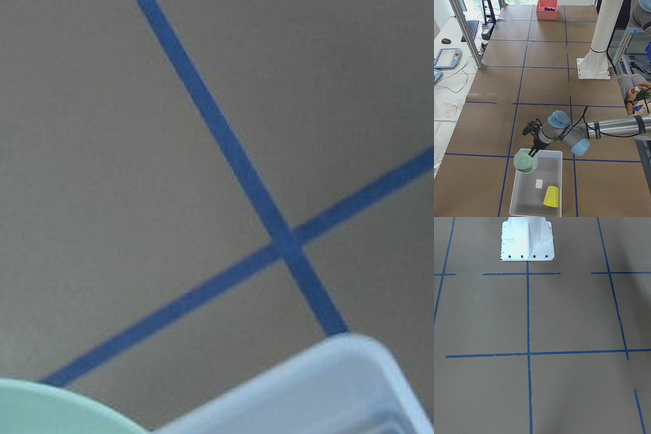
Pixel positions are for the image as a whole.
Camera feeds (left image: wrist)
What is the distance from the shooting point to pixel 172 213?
400 mm

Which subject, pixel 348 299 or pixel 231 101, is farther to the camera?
pixel 231 101

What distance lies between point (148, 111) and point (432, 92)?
15.8 cm

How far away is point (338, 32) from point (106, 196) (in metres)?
0.15

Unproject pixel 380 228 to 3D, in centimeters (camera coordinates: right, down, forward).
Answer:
(7.8, 0.5, 35.7)

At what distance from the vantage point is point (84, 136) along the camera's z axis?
0.44 m

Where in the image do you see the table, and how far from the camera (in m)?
(31,160), 0.449 m

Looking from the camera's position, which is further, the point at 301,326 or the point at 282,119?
the point at 282,119

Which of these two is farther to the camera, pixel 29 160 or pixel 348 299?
pixel 29 160

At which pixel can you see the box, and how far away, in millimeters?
(383,401), 326 millimeters

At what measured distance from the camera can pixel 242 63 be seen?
1.379 ft

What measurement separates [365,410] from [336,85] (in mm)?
169

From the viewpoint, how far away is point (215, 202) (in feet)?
1.29

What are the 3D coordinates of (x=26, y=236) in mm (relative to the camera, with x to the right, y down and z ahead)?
(-110, 11, 429)

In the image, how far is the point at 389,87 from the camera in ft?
1.26

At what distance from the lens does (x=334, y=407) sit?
33.3 centimetres

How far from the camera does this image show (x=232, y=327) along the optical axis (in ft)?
1.19

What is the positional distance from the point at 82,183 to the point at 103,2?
0.402ft

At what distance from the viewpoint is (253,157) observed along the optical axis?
39.6 centimetres
